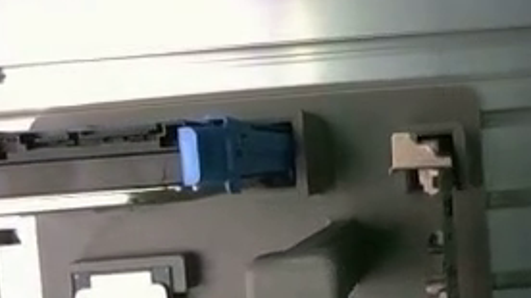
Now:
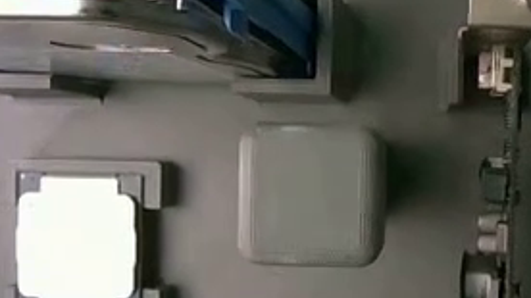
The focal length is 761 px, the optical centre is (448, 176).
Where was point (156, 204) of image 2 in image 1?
[183, 288]
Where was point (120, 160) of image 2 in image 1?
[151, 256]
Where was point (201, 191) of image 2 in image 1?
[216, 272]
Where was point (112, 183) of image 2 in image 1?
[147, 275]
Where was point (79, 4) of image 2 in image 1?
[129, 197]
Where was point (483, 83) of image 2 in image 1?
[421, 184]
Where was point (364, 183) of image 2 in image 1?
[329, 293]
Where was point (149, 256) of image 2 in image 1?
out of view
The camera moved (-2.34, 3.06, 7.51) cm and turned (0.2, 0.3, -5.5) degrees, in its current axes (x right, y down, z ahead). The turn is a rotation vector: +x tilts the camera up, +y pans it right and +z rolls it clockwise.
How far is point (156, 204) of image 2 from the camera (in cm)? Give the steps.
Same point in image 1: (183, 288)
Lens distortion: small
With the camera's turn undone = (183, 288) rotated by (-0.2, -0.3, 5.5) degrees = (169, 265)
Shift in y = 265 - 204 = 61 px
Pixels from centre = 265 - 176 = 89 px
Depth = (focal length × move down - pixels from centre × move ahead) / shift = (761 × 3.06 - 89 × 7.51) / 61 = (2328.66 - 668.39) / 61 = 1660.27 / 61 = 27.2 cm
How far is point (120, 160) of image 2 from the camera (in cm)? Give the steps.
Same point in image 1: (151, 256)
Lens distortion: small
With the camera's turn undone = (151, 256) rotated by (-0.2, -0.3, 5.5) degrees = (140, 230)
Shift in y = 230 - 160 = 70 px
Pixels from centre = 230 - 176 = 54 px
Depth = (focal length × move down - pixels from centre × move ahead) / shift = (761 × 3.06 - 54 × 7.51) / 70 = (2328.66 - 405.54) / 70 = 1923.12 / 70 = 27.5 cm
